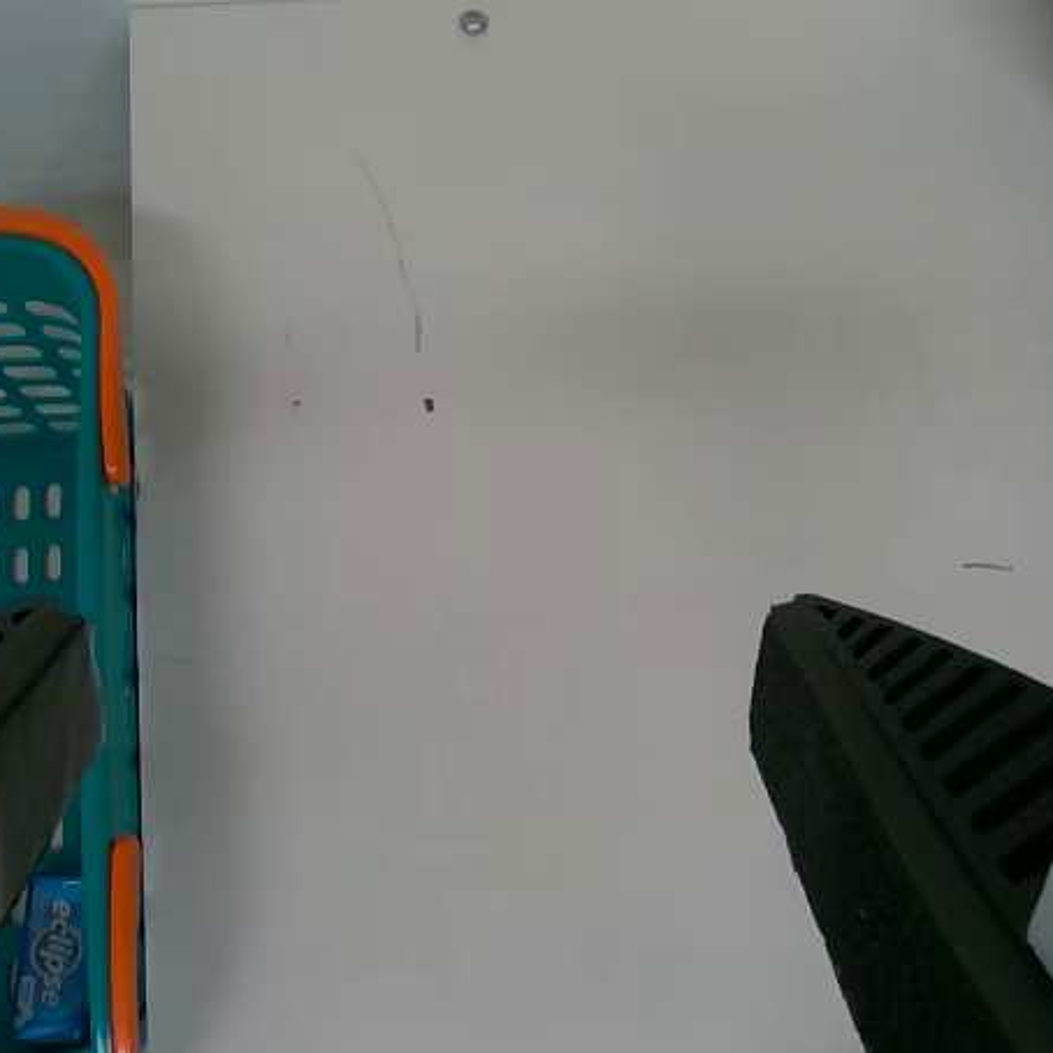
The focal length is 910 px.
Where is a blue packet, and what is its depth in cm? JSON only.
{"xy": [52, 963], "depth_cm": 44.1}
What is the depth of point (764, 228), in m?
0.435
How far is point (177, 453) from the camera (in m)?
0.391
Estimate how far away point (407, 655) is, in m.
0.373
